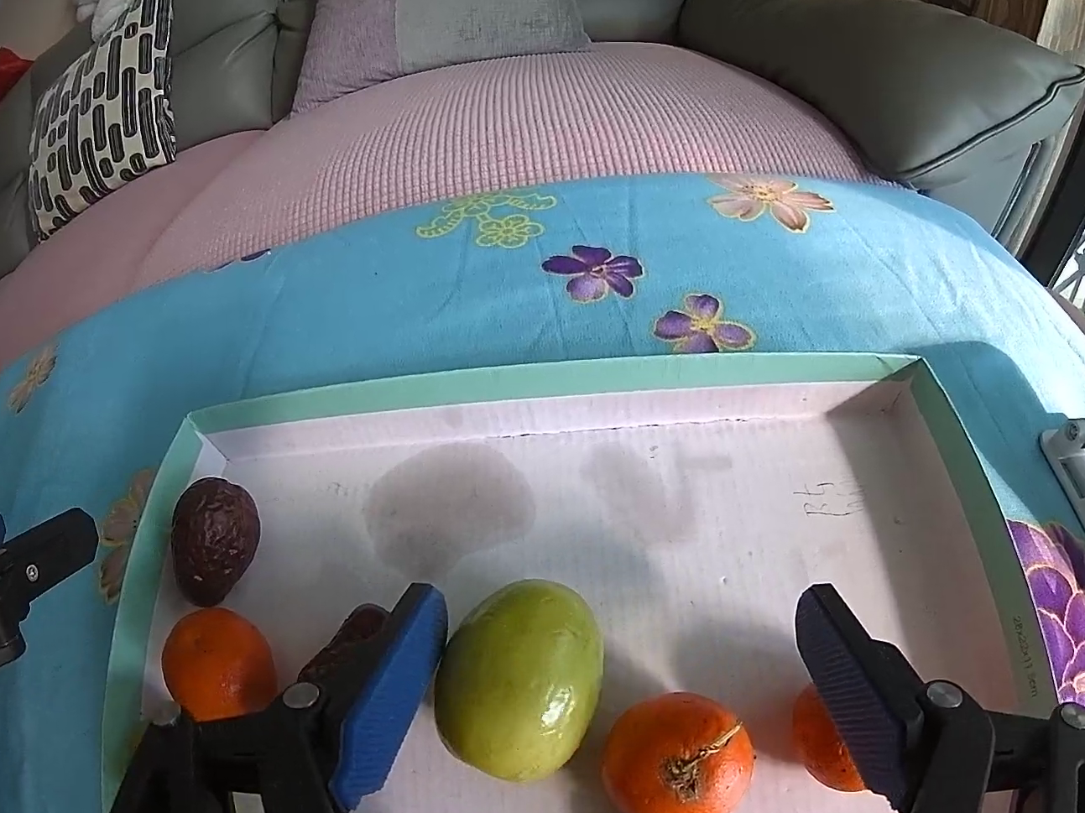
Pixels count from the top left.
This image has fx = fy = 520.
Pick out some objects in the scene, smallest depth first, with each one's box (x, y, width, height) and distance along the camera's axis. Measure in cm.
- green mango: [435, 580, 168, 202], 9.7 cm
- orange fruit: [161, 607, 117, 115], 10.1 cm
- orange fruit: [792, 685, 74, 107], 10.3 cm
- small brown round fruit: [170, 477, 91, 130], 12.8 cm

